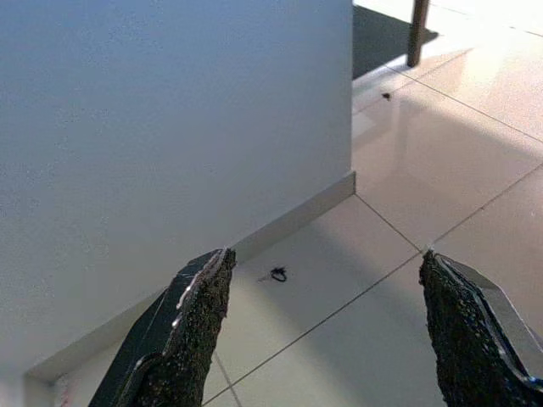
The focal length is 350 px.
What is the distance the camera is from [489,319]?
0.07 meters

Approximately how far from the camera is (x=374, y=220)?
3.358 ft

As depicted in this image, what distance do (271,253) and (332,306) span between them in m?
0.23

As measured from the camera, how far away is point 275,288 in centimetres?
91.8

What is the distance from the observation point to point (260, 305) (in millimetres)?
899

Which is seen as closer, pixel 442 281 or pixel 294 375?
pixel 442 281

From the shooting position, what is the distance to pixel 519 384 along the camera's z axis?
6.4 cm

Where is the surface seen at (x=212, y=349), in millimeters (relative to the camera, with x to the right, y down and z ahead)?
(-17, 41, 96)

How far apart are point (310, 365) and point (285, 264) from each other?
0.27m

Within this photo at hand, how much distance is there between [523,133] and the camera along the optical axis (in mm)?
1125

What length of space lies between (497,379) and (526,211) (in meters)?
1.08

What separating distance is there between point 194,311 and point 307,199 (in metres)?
0.82

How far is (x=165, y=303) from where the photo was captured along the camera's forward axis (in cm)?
7.9

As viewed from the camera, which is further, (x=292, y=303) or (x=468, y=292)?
(x=292, y=303)

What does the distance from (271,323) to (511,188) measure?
2.589ft

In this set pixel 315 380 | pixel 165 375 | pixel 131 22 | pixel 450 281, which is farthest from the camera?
pixel 315 380

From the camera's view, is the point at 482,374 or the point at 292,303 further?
the point at 292,303

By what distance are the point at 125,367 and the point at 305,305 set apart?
2.824 feet

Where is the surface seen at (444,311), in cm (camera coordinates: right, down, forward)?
(4.5, 2.9, 9.1)

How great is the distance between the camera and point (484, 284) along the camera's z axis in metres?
0.08

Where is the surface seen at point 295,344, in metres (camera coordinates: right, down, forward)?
(0.051, 0.343, 0.834)

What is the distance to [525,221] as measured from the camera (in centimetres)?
91.8

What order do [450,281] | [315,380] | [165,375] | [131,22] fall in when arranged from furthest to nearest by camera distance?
1. [315,380]
2. [131,22]
3. [450,281]
4. [165,375]
